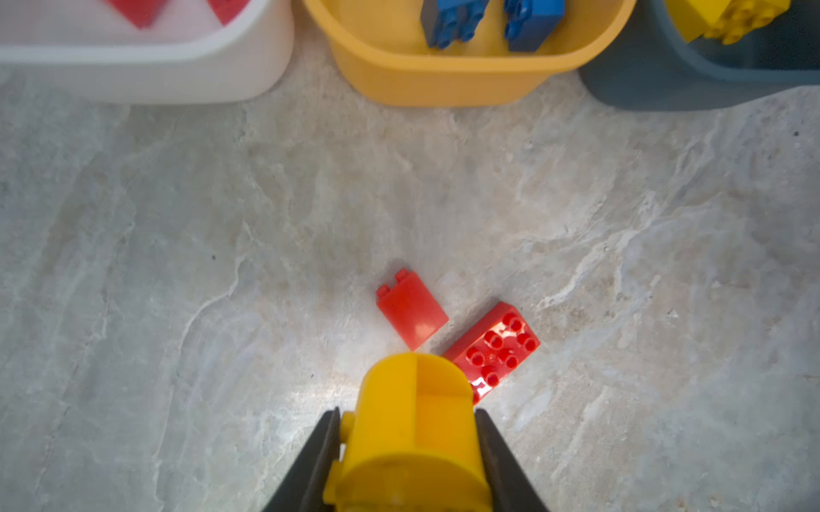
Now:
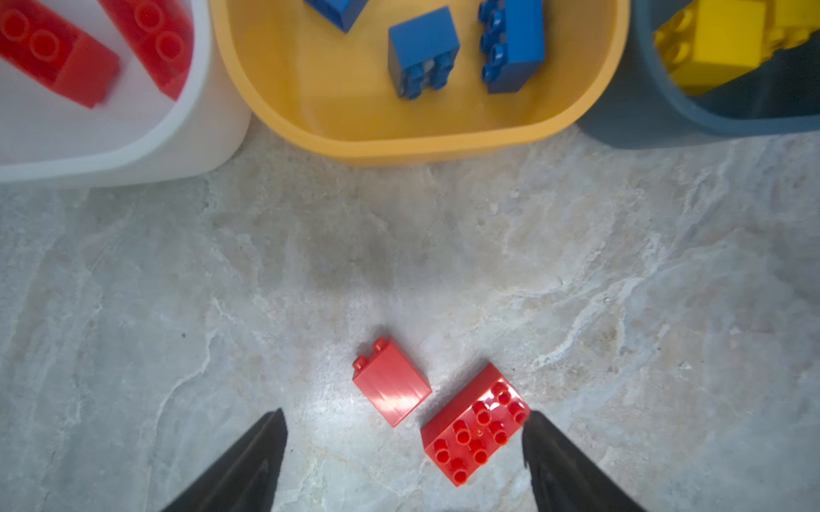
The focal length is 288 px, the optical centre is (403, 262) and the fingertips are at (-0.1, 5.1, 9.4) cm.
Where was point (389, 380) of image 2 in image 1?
[411, 306]
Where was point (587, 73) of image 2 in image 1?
[604, 17]
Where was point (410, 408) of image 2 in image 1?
[429, 335]
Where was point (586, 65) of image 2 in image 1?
[603, 11]
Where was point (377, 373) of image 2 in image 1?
[399, 300]
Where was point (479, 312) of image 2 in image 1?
[492, 253]
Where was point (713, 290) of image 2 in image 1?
[698, 246]
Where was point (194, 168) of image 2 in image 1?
[240, 89]
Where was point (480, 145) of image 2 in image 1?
[508, 70]
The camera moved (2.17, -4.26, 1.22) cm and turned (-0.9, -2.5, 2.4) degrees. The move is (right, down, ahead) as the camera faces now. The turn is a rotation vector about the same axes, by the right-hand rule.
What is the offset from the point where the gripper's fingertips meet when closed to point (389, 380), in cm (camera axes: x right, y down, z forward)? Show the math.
Match in image 1: (411, 306)
Lens distortion: small
With the camera's turn undone = (411, 306) rotated by (0.9, 2.5, -2.4) degrees = (425, 301)
Disparity in y = 301 - 380 = -79 px
Pixels from centre = 301 - 262 = 39 px
Depth = (focal length · move down - pixels from centre · move ahead) / disparity = (288 · (-4.26) - 39 · 1.22) / (-79) = (-1226.88 - 47.58) / (-79) = -1274.46 / (-79) = 16.1 cm
Right of the camera ≈ -0.8 cm
Down from the camera ≈ 6.2 cm
From the fingertips = (right, down, depth) - fingertips = (-0.8, 6.2, 16.1) - (-0.1, 5.1, 9.4) = (-0.7, 1.1, 6.7) cm
Between the fingers? no
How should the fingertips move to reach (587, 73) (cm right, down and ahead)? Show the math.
Match in image 1: (604, 17)
Lens distortion: small, but non-square pixels can throw off triangulation
Depth ≈ 12.4 cm
Right of the camera ≈ 8.0 cm
Down from the camera ≈ -7.7 cm
From the fingertips = (right, down, depth) - fingertips = (8.0, -7.7, 12.4) - (-0.1, 5.1, 9.4) = (8.1, -12.8, 3.0) cm
Between the fingers? no
